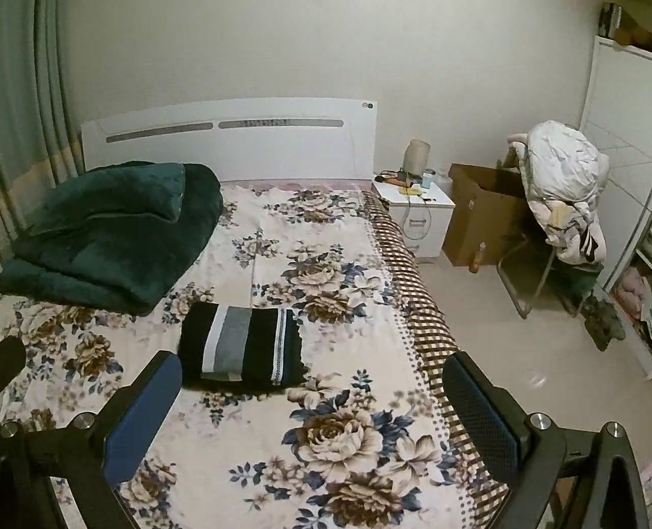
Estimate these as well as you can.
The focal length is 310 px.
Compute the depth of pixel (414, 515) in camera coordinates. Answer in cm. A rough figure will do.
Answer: I'd estimate 46 cm.
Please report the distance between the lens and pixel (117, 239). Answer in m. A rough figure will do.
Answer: 0.84 m, roughly.
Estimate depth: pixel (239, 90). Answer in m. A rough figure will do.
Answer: That's 1.39 m.
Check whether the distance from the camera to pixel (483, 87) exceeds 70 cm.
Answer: Yes
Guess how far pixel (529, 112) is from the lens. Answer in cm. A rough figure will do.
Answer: Somewhere near 163 cm.
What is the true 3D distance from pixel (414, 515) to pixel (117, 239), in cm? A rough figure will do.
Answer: It comes to 110 cm.
